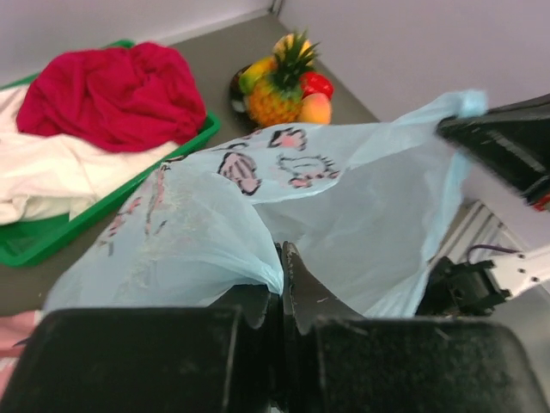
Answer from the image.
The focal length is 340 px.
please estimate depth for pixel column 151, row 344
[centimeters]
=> ~3.2 centimeters.
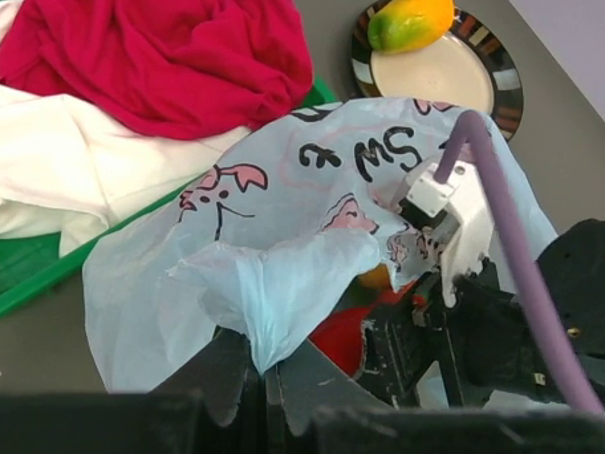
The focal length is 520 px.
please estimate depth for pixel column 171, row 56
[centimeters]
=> ~45.8 centimeters.
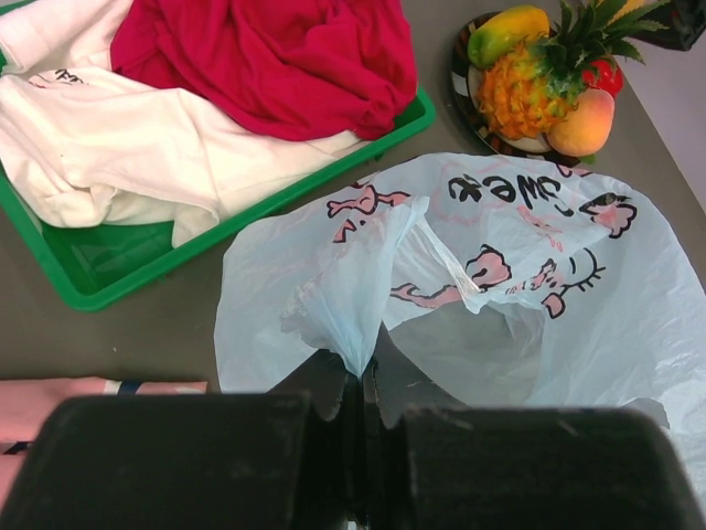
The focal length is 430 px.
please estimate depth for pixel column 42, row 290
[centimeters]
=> ~35.3 centimeters.
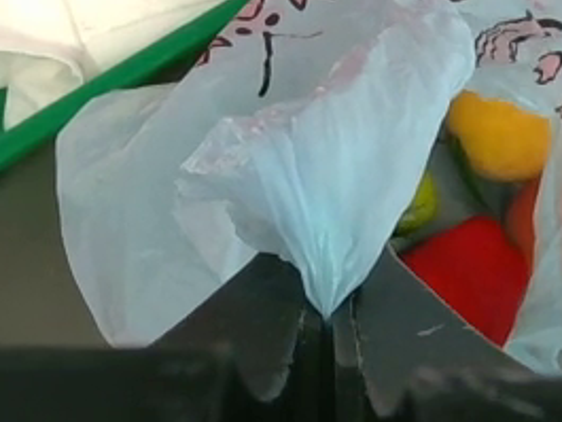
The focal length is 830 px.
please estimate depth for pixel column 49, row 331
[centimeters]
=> ~42.7 centimeters.
